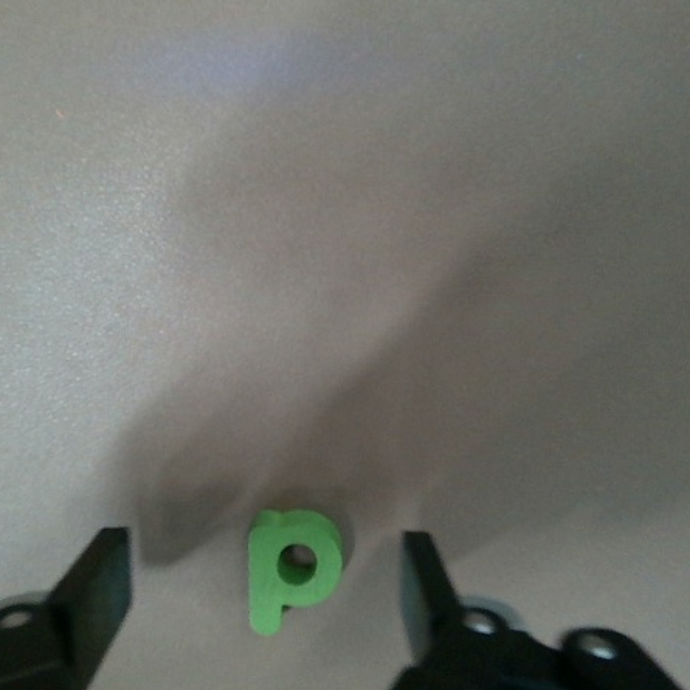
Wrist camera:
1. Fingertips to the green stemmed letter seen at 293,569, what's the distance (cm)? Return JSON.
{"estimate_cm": 0.8}
